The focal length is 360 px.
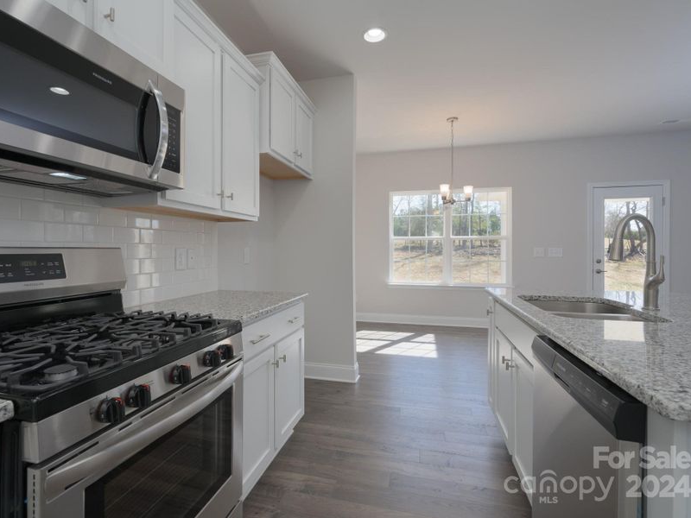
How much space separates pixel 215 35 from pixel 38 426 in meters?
1.86

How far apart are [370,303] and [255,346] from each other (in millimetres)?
4414

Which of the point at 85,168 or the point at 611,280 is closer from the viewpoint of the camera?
the point at 85,168

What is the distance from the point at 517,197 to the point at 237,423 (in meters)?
5.26

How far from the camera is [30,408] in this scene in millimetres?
651

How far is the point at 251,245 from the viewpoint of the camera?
116 inches

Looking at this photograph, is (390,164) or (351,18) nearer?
(351,18)

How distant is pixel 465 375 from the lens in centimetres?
347

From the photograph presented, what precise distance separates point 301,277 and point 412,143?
3107 millimetres

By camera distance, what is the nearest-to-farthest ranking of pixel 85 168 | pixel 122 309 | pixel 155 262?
pixel 85 168 → pixel 122 309 → pixel 155 262

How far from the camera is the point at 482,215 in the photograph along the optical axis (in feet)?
18.6

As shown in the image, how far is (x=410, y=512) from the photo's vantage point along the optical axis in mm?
1657

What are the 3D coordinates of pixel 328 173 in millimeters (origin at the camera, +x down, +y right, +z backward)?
(-786, -161, -3305)

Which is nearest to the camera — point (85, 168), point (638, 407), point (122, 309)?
point (638, 407)

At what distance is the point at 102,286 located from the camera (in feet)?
4.75

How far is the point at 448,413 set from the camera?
8.74 ft

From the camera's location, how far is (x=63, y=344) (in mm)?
966

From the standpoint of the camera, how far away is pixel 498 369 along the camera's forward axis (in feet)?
7.13

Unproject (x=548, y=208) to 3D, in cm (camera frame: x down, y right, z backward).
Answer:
(-74, 296, -538)

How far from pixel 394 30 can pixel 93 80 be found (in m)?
2.24

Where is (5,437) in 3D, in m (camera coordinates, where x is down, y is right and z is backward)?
(0.34, -0.65, -0.66)

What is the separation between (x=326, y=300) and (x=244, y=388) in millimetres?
1787

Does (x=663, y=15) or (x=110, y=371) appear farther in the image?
(x=663, y=15)
